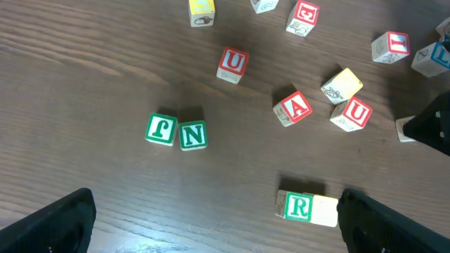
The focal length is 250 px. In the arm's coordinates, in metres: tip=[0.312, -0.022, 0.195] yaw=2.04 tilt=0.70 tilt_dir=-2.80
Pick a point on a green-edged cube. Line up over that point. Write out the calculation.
Green-edged cube: pixel (293, 203)
Going straight down, the gripper lands at: (193, 183)
Offset right in the picture ≈ 0.108 m
Offset up in the picture ≈ -0.019 m
Picture right, in the arm's axes = (cos(yaw), sin(yaw)) = (cos(2.04), sin(2.04)) = (-0.452, 0.892)
Picture up, in the arm's axes = (-sin(yaw), cos(yaw)) = (-0.892, -0.452)
Move = offset right × picture right + offset up × picture up = 0.108 × (-0.452, 0.892) + (-0.019) × (-0.892, -0.452) = (-0.032, 0.105) m
Target = tip + move = (0.312, -0.022) + (-0.032, 0.105) = (0.280, 0.083) m
Length of the move = √((-0.032)² + 0.105²) = 0.110 m
Lined up before moving (within 0.02 m)? 0.110 ≥ 0.02, so no
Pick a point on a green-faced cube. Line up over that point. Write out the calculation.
Green-faced cube: pixel (162, 123)
Going straight down, the gripper lands at: (193, 183)
Offset right in the picture ≈ -0.037 m
Offset up in the picture ≈ 0.064 m
Picture right, in the arm's axes = (cos(yaw), sin(yaw)) = (cos(2.04), sin(2.04)) = (-0.452, 0.892)
Picture up, in the arm's axes = (-sin(yaw), cos(yaw)) = (-0.892, -0.452)
Move = offset right × picture right + offset up × picture up = -0.037 × (-0.452, 0.892) + 0.064 × (-0.892, -0.452) = (-0.040, -0.062) m
Target = tip + move = (0.312, -0.022) + (-0.040, -0.062) = (0.272, -0.084) m
Length of the move = √((-0.040)² + (-0.062)²) = 0.074 m
Lined up before moving (within 0.02 m)? 0.074 ≥ 0.02, so no
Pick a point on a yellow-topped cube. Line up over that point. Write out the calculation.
Yellow-topped cube: pixel (343, 87)
Going straight down, the gripper lands at: (193, 183)
Offset right in the picture ≈ 0.177 m
Offset up in the picture ≈ 0.117 m
Picture right, in the arm's axes = (cos(yaw), sin(yaw)) = (cos(2.04), sin(2.04)) = (-0.452, 0.892)
Picture up, in the arm's axes = (-sin(yaw), cos(yaw)) = (-0.892, -0.452)
Move = offset right × picture right + offset up × picture up = 0.177 × (-0.452, 0.892) + 0.117 × (-0.892, -0.452) = (-0.184, 0.105) m
Target = tip + move = (0.312, -0.022) + (-0.184, 0.105) = (0.128, 0.083) m
Length of the move = √((-0.184)² + 0.105²) = 0.212 m
Lined up before moving (within 0.02 m)? 0.212 ≥ 0.02, so no
